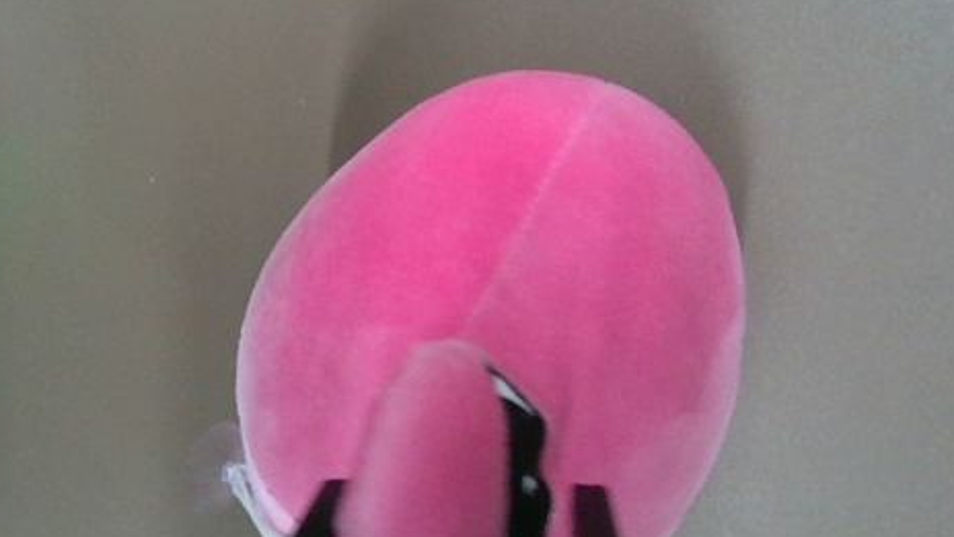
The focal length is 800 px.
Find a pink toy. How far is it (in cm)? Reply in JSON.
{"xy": [527, 245], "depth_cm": 18.1}
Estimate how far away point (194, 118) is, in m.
0.319
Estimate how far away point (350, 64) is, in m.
0.292
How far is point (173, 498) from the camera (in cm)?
37.9
